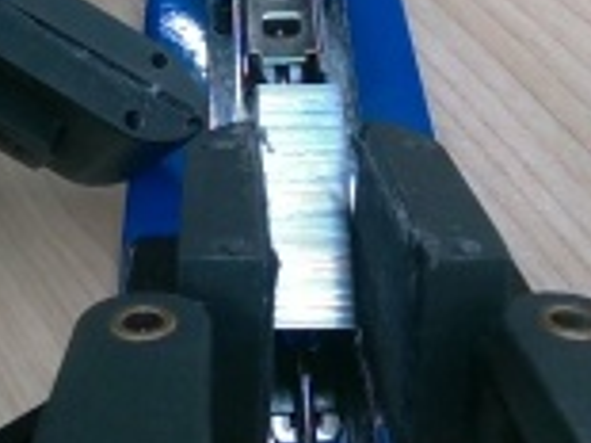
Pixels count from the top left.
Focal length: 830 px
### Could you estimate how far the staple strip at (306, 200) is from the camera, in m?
approx. 0.097 metres

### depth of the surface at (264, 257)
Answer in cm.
approx. 7.3 centimetres

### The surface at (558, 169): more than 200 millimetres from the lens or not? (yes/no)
no

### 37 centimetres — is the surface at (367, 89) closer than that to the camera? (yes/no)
yes

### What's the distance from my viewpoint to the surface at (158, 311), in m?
approx. 0.071 metres

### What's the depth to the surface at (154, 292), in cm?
approx. 7.3 centimetres

